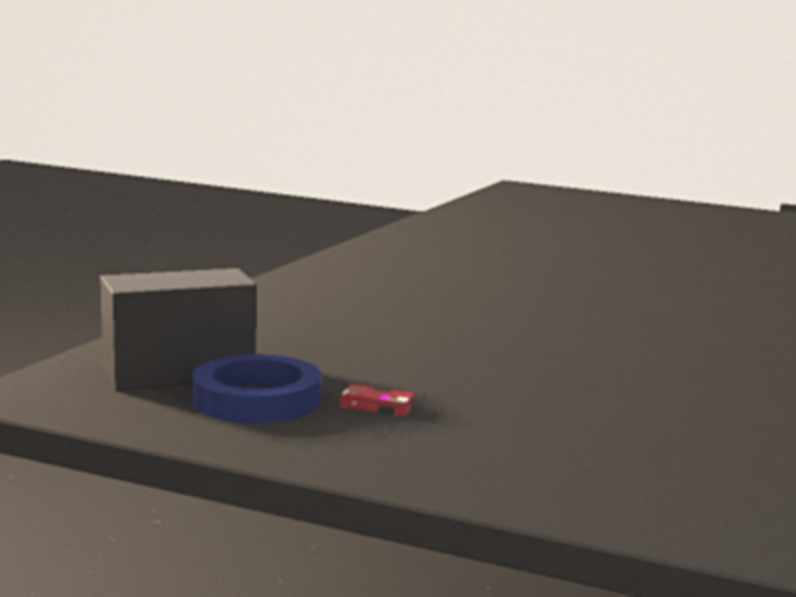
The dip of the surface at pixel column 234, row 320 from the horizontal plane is 90 degrees.
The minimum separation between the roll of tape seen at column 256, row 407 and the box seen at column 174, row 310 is 0.5cm.
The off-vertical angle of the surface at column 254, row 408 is 0 degrees.
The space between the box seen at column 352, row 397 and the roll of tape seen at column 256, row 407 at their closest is 1.9cm.
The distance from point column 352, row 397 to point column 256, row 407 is 8.5cm.
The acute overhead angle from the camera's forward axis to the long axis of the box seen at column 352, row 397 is 73 degrees.
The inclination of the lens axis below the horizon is 15 degrees.
